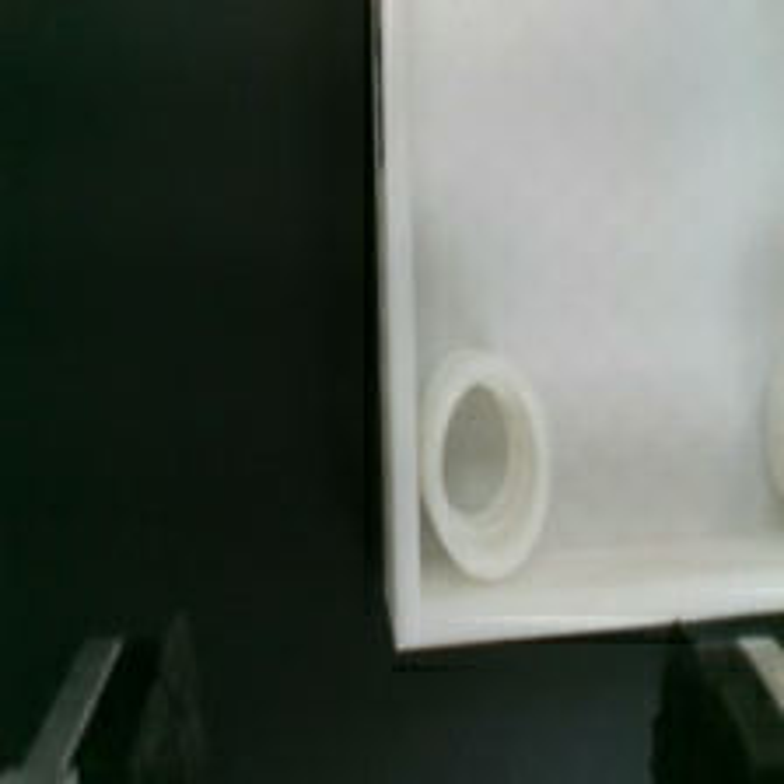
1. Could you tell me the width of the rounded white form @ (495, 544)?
Approx. 3.3 centimetres
